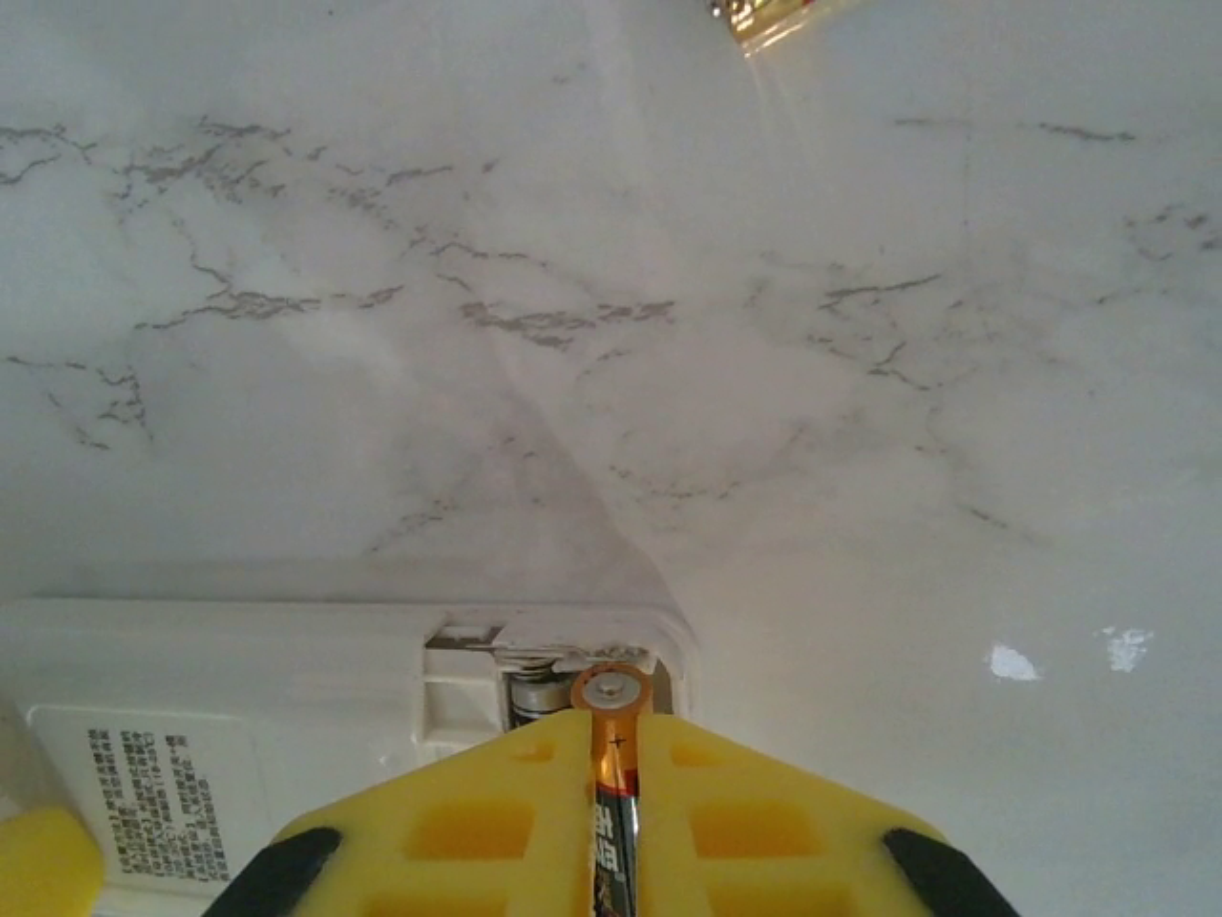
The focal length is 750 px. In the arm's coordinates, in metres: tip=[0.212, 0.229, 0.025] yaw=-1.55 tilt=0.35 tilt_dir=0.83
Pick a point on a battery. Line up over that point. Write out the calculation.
Battery: at (611, 774)
Where the gripper would land: (635, 713)
Gap right in the image: about 0.001 m
Gap up in the image: about 0.000 m
Image right, in the arm's axes = (cos(yaw), sin(yaw)) = (cos(-1.55), sin(-1.55)) = (0.021, -1.000)
Image up, in the arm's axes = (-sin(yaw), cos(yaw)) = (1.000, 0.021)
Move = gap right * image right + gap up * image up = 0.001 * (0.021, -1.000) + 0.000 * (1.000, 0.021) = (0.000, -0.001) m
New position = tip + move = (0.212, 0.229) + (0.000, -0.001) = (0.212, 0.228) m
Length of the move = sqrt(0.000^2 + (-0.001)^2) = 0.001 m
Lined up already (within 0.02 m)? 0.001 < 0.02, so yes
